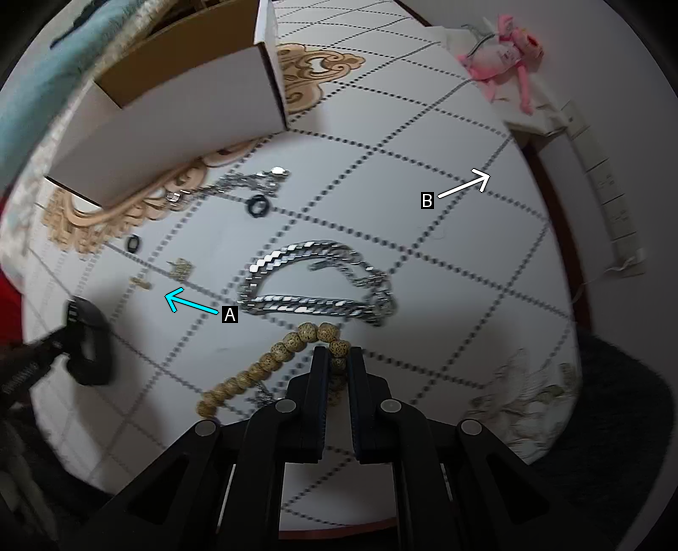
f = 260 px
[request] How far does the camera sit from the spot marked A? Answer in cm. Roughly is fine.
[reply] 14 centimeters.
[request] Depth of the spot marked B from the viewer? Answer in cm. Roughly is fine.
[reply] 14 centimeters.
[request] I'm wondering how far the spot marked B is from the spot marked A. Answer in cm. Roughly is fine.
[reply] 22 centimeters.
